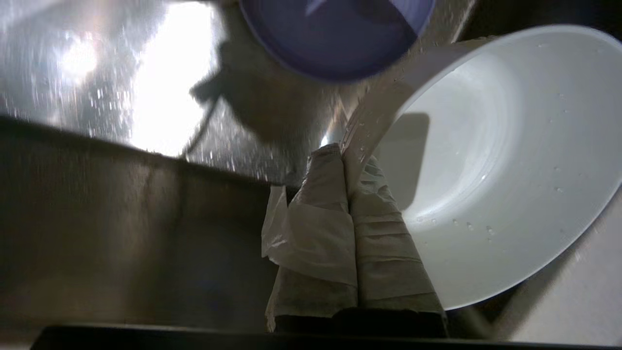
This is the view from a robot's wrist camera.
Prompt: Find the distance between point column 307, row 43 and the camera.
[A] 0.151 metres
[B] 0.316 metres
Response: B

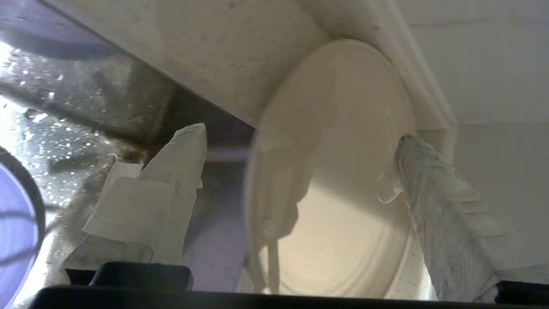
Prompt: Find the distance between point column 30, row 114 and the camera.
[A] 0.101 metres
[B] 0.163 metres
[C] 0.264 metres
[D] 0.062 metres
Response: C

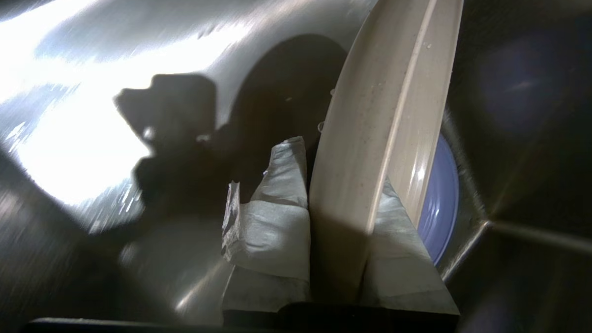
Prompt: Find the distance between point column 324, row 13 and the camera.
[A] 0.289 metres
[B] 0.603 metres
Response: A

